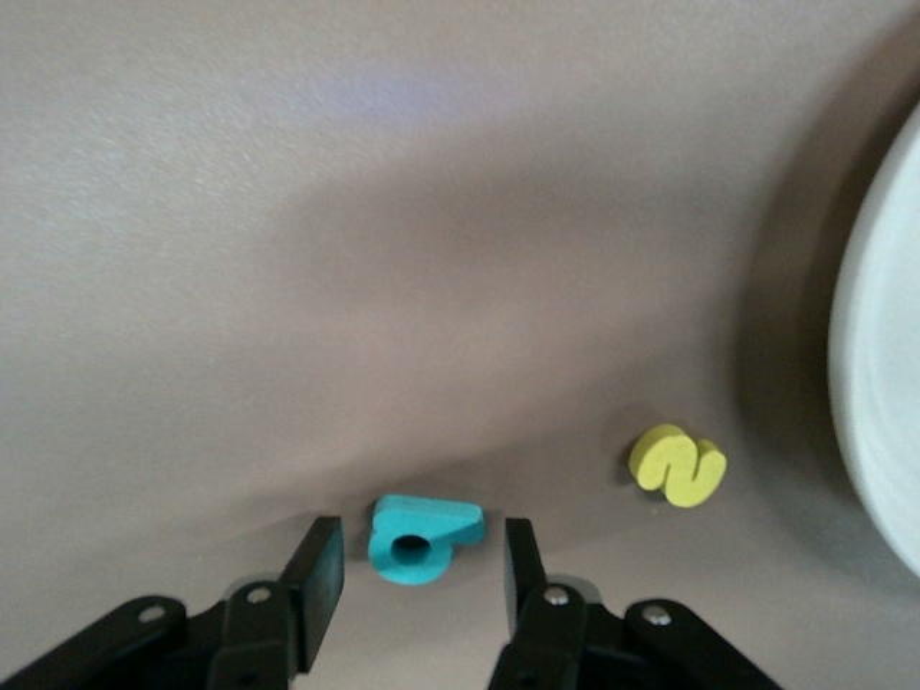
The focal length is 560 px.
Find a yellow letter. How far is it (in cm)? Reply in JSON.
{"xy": [680, 465], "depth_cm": 15.5}
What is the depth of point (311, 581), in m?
0.127
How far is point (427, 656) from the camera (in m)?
0.177
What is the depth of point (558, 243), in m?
0.144
